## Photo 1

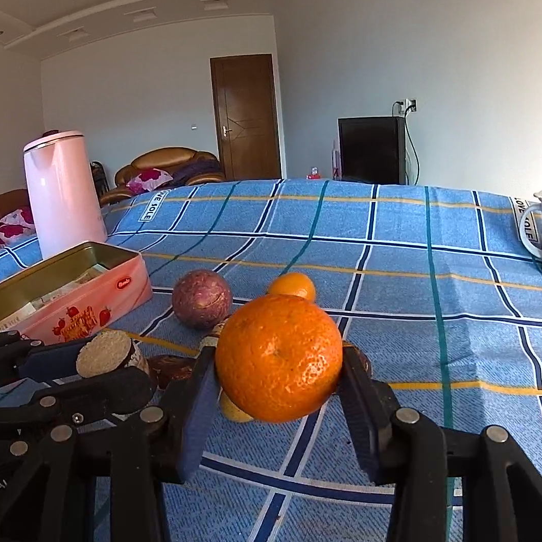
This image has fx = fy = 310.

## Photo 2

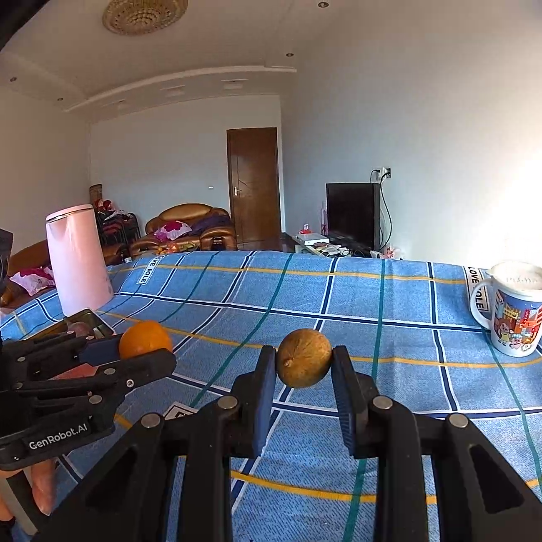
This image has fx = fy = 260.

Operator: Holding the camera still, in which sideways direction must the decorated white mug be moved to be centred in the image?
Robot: Left
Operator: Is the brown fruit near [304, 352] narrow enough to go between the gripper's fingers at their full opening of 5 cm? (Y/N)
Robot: Y
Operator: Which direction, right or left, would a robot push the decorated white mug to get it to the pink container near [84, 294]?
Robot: Left
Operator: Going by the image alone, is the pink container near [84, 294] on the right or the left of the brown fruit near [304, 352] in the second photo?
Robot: Left
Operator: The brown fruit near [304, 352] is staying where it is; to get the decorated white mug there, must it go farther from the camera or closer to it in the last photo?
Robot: Closer
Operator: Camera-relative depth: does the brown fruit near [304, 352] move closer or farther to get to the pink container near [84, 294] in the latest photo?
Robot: Farther
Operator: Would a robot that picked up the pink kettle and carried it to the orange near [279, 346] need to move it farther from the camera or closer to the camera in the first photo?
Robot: Closer
